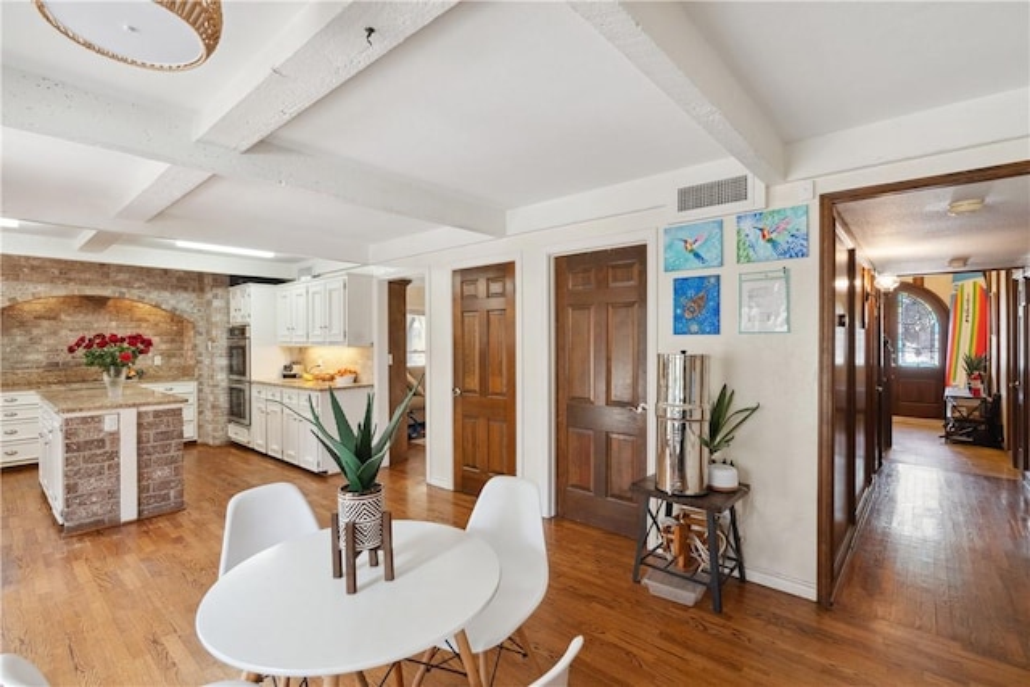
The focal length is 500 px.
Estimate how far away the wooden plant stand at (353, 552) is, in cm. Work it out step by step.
Endpoints: (352, 521), (352, 594)
Physical size ≈ 22.2 cm
Apparent size = 594 - 521 = 73 px
Depth = focal length · physical size / apparent size = 500 · 22.2 / 73 = 152.1 cm
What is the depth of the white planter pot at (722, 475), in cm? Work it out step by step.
Endpoints: (708, 477), (739, 477)
Physical size ≈ 16.9 cm
Apparent size = 739 - 708 = 31 px
Depth = focal length · physical size / apparent size = 500 · 16.9 / 31 = 272.6 cm
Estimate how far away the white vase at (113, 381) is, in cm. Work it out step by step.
Endpoints: (114, 366), (114, 400)
Physical size ≈ 29.6 cm
Apparent size = 400 - 366 = 34 px
Depth = focal length · physical size / apparent size = 500 · 29.6 / 34 = 435.3 cm
